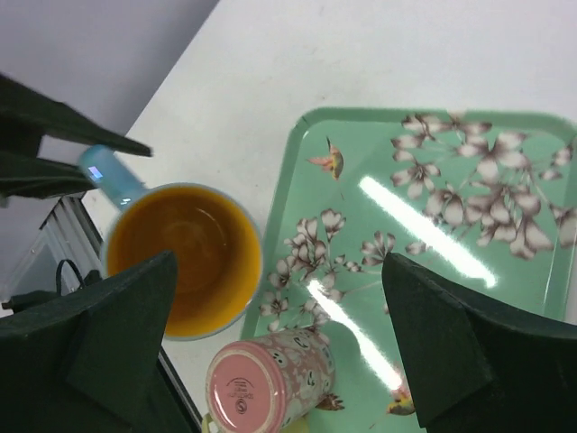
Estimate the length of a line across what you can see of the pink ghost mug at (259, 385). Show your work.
Real size ≈ 13.6 cm
Opposite edges: (206, 398), (334, 368)
Size in pixels = √((334 - 206)² + (398 - 368)²) = 131 px
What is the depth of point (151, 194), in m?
0.184
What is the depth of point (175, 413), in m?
0.480
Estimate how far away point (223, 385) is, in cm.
31.8
